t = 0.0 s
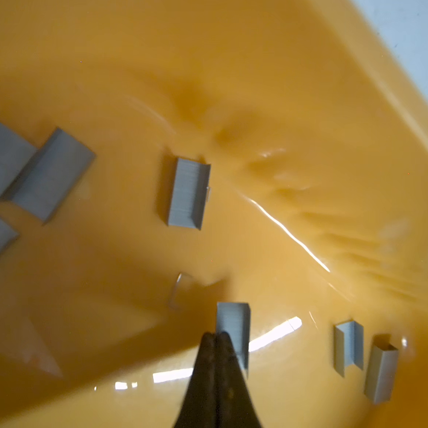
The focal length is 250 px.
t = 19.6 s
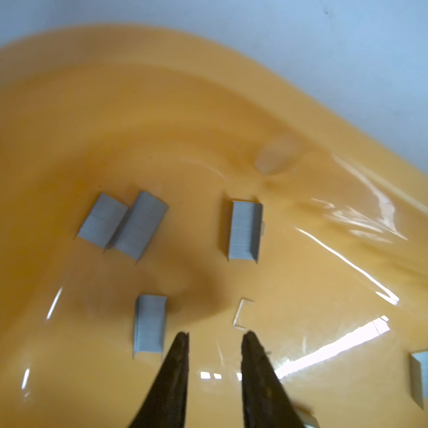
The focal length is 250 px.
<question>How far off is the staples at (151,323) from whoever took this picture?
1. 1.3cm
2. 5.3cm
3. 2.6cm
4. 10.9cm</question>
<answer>4</answer>
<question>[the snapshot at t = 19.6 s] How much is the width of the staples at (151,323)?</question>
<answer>1.3cm</answer>
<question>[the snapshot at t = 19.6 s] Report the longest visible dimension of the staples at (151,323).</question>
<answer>2.5cm</answer>
